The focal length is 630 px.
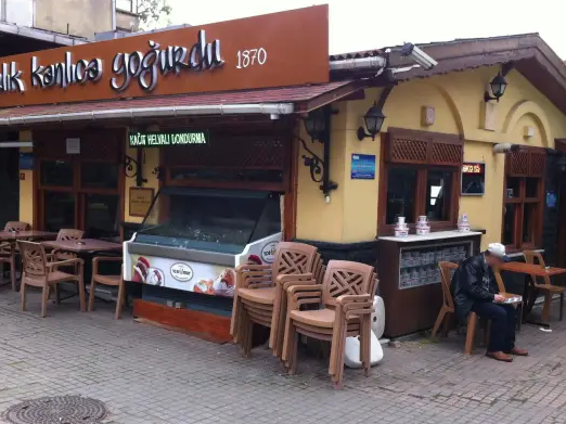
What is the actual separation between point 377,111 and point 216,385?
328cm

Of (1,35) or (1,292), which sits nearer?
(1,292)

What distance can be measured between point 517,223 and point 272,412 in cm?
645

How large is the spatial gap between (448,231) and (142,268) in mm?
4001

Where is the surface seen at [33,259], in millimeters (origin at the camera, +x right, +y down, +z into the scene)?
(-3172, 605, 8019)

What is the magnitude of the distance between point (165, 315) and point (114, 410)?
2564mm

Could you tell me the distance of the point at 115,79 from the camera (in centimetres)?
895

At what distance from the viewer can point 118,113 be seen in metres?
7.28

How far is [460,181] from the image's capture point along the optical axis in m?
8.74

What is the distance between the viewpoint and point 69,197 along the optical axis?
10182 mm

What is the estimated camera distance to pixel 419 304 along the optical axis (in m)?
7.65

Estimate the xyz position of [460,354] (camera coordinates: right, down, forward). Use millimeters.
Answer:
(1965, 1574, 7064)

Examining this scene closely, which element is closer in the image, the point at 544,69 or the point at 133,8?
the point at 544,69

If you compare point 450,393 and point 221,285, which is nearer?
point 450,393

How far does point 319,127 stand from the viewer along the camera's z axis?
686cm

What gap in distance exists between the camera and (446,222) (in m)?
8.59

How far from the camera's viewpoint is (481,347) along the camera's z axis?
290 inches

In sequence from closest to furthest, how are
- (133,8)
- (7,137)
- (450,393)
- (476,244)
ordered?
(450,393) → (476,244) → (7,137) → (133,8)

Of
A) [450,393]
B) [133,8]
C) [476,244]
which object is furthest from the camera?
[133,8]

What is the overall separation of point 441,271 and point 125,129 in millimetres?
4828

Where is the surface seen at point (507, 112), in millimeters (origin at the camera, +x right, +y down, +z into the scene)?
(3428, -1520, 9689)

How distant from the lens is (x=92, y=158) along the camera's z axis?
9.60 meters

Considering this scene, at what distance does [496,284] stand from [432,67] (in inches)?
115
